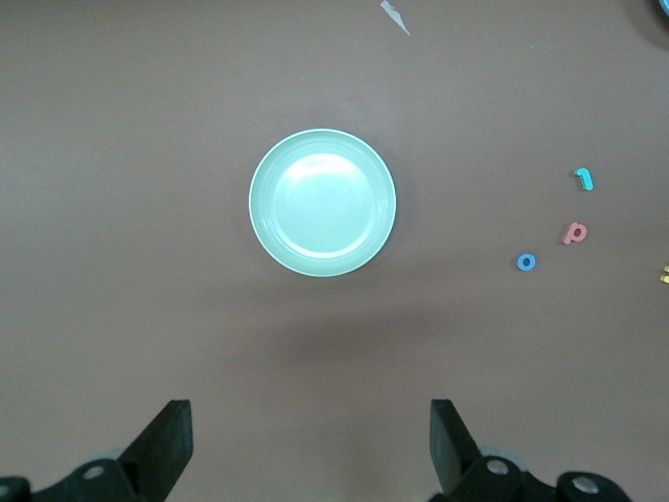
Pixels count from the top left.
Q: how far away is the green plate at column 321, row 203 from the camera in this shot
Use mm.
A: About 561mm from the camera.
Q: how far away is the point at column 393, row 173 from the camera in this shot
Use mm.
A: About 558mm from the camera.
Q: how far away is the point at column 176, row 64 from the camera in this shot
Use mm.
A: About 541mm from the camera.
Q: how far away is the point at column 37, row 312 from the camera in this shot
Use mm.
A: About 603mm from the camera.
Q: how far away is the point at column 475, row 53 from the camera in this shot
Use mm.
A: About 530mm from the camera.
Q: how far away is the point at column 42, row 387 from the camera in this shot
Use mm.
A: About 622mm from the camera.
